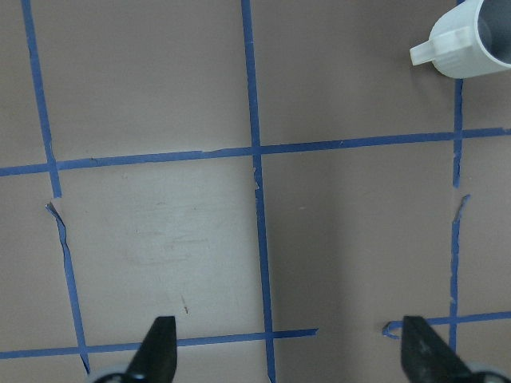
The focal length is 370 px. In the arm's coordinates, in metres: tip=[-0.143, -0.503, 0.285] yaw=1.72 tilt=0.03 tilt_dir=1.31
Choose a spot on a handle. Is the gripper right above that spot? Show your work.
Handle: pixel (449, 41)
Where the gripper would land: (262, 210)
Gap right in the image ≈ 0.174 m
Gap up in the image ≈ 0.170 m
Image right, in the arm's axes = (cos(yaw), sin(yaw)) = (cos(1.72), sin(1.72)) = (-0.149, 0.989)
Image up, in the arm's axes = (-sin(yaw), cos(yaw)) = (-0.989, -0.149)
Move = gap right × image right + gap up × image up = 0.174 × (-0.149, 0.989) + 0.170 × (-0.989, -0.149) = (-0.194, 0.147) m
Target = tip + move = (-0.143, -0.503) + (-0.194, 0.147) = (-0.337, -0.356) m
Length of the move = √((-0.194)² + 0.147²) = 0.243 m
Lined up (within 0.02 m)? 0.243 ≥ 0.02, so no
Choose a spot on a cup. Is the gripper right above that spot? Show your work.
Cup: pixel (469, 43)
Where the gripper would land: (262, 210)
Gap right in the image ≈ 0.189 m
Gap up in the image ≈ 0.167 m
Image right, in the arm's axes = (cos(yaw), sin(yaw)) = (cos(1.72), sin(1.72)) = (-0.149, 0.989)
Image up, in the arm's axes = (-sin(yaw), cos(yaw)) = (-0.989, -0.149)
Move = gap right × image right + gap up × image up = 0.189 × (-0.149, 0.989) + 0.167 × (-0.989, -0.149) = (-0.193, 0.162) m
Target = tip + move = (-0.143, -0.503) + (-0.193, 0.162) = (-0.336, -0.341) m
Length of the move = √((-0.193)² + 0.162²) = 0.252 m
Lined up (within 0.02 m)? 0.252 ≥ 0.02, so no
